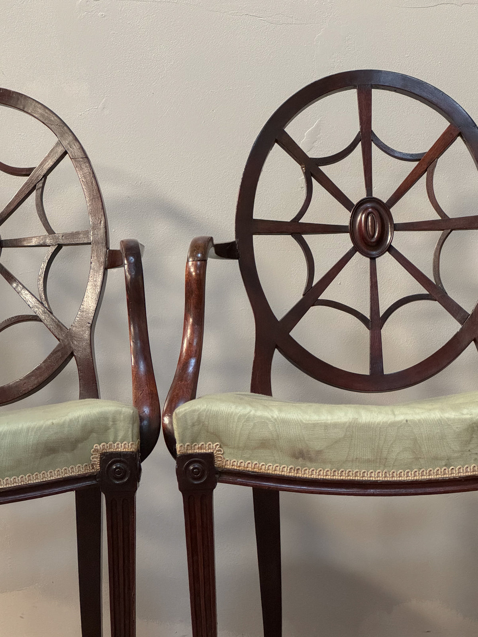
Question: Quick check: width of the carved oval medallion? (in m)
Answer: ~0.07 meters

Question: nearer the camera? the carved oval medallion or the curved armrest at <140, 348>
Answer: the curved armrest

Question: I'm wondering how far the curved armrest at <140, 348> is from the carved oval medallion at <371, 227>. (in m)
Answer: ~0.45 meters

